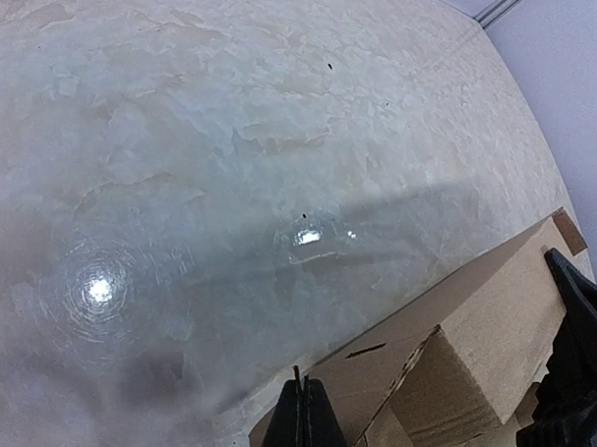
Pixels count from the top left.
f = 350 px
Which object, the point at x=329, y=174 or the point at x=493, y=279, has more distance to the camera?
The point at x=329, y=174 is the farther one.
Assess if the point at x=39, y=84 is at a larger distance from the camera than the point at x=29, y=271. True or false?
true
Distance of the point at x=202, y=390 from the lens? Round it.
That's 0.16 metres.
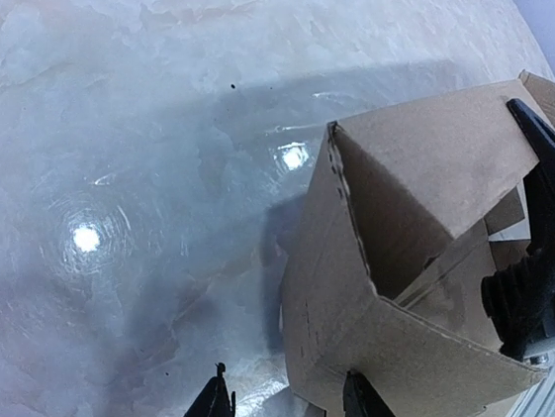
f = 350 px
Which object, the point at x=367, y=368 or the point at x=452, y=3, has more distance to the camera?
The point at x=452, y=3 is the farther one.
Assess if the point at x=522, y=272 is at a larger distance from the camera than the point at x=44, y=114. True or false?
false
Distance of the point at x=426, y=146 from the lens? Round it.
That's 0.10 metres.
